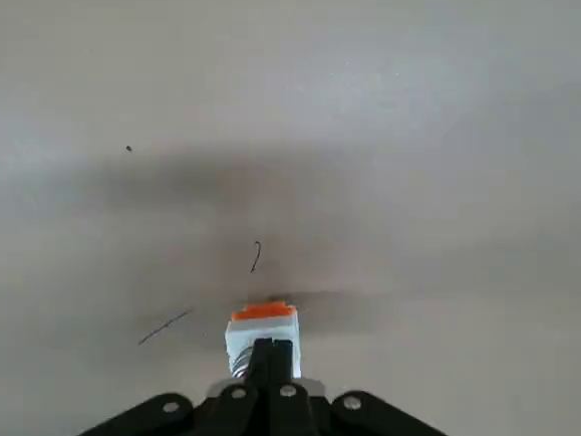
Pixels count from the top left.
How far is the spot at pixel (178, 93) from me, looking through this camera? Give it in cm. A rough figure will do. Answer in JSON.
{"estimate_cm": 22}

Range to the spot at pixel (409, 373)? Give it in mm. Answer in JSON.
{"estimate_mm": 253}

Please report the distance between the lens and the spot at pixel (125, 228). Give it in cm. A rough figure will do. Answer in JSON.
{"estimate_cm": 24}

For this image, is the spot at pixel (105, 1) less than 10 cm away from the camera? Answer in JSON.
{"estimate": false}

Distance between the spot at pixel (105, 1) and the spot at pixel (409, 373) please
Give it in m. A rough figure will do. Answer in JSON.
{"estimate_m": 0.28}

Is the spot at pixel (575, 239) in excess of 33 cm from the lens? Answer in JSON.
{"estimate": false}

